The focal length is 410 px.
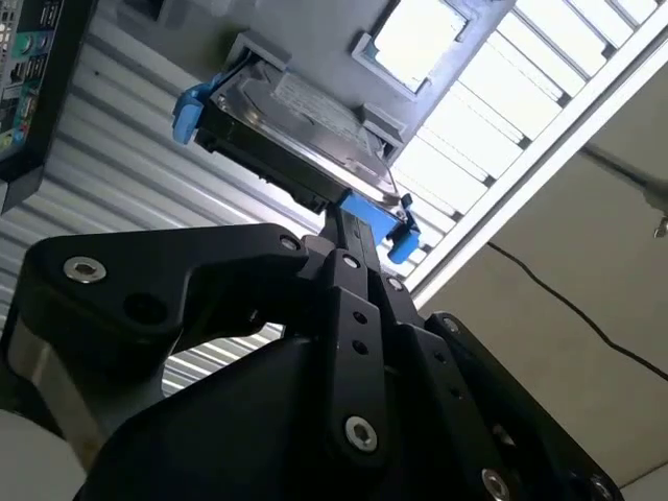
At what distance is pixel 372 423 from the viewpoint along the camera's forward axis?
67 millimetres

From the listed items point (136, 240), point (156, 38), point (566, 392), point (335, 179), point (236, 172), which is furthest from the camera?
point (566, 392)

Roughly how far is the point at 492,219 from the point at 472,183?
4.0cm

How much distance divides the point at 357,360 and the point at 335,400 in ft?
0.04

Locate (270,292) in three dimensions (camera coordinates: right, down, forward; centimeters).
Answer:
(-1.6, 1.1, 10.6)

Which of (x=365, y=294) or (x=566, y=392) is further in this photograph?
(x=566, y=392)

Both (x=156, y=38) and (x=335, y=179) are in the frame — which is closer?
(x=335, y=179)

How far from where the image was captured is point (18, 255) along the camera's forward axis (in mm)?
374

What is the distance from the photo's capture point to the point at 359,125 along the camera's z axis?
268 millimetres

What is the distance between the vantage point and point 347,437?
62 millimetres

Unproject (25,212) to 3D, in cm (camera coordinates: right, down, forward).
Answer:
(-26.4, -3.2, 35.0)

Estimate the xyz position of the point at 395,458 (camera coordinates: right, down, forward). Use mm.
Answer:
(11, 36, 70)

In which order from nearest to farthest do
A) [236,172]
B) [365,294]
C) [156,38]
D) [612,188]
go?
[365,294]
[156,38]
[236,172]
[612,188]

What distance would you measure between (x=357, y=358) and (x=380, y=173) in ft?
0.47

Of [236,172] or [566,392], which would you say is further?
[566,392]

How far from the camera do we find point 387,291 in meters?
0.12

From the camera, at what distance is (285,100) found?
8.20 inches

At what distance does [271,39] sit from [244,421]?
0.890ft

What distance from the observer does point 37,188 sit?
31.9 cm

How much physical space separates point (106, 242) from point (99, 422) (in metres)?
0.03

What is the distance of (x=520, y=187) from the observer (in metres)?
0.34

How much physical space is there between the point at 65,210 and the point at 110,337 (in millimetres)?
349

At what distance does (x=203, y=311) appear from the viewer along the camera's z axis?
0.09 m
